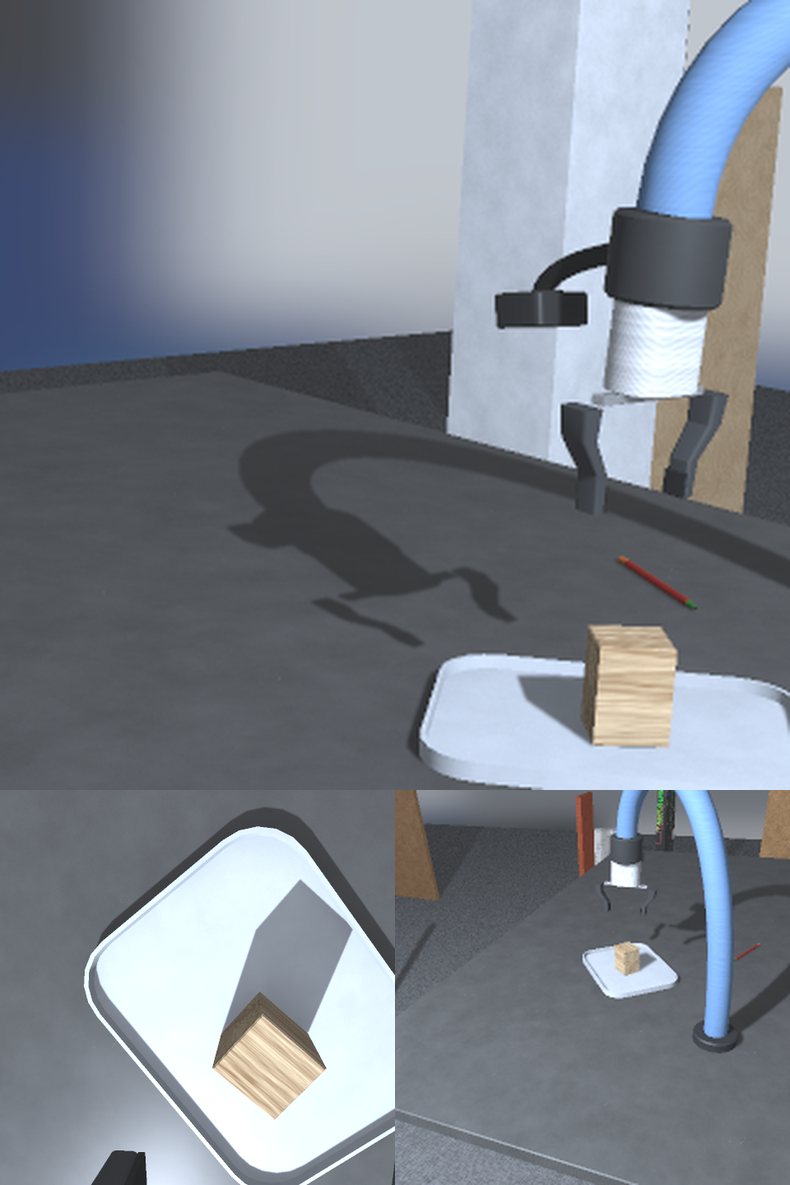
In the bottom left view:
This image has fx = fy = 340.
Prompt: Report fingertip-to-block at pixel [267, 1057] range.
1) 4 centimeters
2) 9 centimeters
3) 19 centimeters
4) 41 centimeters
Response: 2

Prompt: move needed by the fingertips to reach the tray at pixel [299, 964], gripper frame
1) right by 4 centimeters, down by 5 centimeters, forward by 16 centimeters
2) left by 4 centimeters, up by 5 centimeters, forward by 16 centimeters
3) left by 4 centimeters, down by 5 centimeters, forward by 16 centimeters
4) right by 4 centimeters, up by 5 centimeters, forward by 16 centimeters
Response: 4

